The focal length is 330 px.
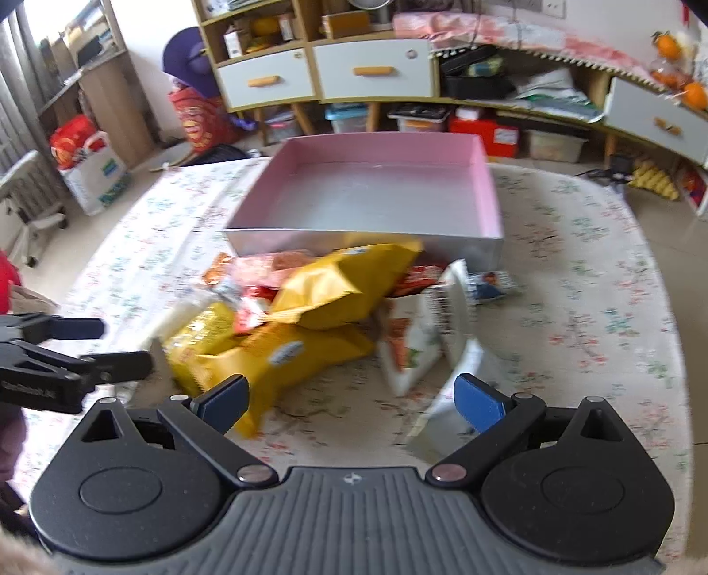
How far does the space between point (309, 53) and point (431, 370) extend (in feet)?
3.30

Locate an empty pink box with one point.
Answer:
(482, 186)

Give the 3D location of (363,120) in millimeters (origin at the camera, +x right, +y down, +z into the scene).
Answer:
(42, -618, 1010)

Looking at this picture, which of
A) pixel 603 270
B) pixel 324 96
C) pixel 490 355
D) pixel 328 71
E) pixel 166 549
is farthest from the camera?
pixel 324 96

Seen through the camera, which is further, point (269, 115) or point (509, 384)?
point (269, 115)

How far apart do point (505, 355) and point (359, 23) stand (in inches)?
39.01

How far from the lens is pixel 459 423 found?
165 mm

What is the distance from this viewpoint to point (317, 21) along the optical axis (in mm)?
760

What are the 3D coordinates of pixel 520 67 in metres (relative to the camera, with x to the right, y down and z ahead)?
(0.501, -0.691, 0.694)

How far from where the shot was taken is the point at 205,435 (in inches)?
2.68

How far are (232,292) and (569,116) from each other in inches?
38.47

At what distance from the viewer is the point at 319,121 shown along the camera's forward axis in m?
1.09

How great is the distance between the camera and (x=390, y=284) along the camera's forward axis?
0.23 metres

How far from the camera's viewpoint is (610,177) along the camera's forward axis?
2.245ft

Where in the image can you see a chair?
[27, 199]

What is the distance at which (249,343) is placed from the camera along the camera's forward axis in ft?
0.66

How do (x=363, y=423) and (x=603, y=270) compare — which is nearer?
(x=363, y=423)

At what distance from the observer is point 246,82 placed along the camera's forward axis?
923mm

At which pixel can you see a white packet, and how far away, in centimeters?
(407, 345), 20.0 centimeters

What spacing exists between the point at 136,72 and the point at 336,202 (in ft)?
5.92
